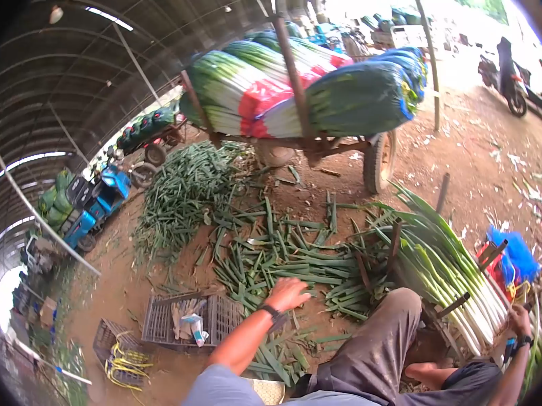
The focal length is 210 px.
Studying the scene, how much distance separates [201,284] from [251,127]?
1008 millimetres

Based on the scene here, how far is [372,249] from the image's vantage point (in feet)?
3.212

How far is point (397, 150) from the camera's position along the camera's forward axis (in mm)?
1368

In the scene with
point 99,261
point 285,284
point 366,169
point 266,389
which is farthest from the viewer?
point 99,261

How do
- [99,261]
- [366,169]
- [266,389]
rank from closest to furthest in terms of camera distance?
1. [266,389]
2. [366,169]
3. [99,261]

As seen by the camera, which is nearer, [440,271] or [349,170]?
[440,271]

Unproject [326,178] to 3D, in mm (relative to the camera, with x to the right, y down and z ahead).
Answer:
(414, -183, 1502)

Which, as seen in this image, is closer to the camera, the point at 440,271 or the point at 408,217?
the point at 440,271

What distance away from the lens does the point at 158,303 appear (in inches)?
33.57

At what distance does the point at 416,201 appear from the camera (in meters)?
0.851

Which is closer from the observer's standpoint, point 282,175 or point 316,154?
point 316,154

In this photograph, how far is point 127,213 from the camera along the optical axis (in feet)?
8.162

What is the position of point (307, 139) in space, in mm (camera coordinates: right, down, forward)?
(132, -234, 733)

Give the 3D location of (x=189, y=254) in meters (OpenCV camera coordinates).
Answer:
(-0.616, 0.384, 1.452)

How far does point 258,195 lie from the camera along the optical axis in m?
1.637

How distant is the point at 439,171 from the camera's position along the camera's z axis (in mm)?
1098

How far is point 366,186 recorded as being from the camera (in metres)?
1.116

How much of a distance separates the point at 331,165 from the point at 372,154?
0.613 m

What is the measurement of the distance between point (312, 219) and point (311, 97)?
0.815 metres

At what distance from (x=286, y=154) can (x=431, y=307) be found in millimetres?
1514

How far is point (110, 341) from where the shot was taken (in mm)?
890

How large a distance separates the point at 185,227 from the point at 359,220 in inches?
54.31

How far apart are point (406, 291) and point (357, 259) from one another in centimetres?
57.4
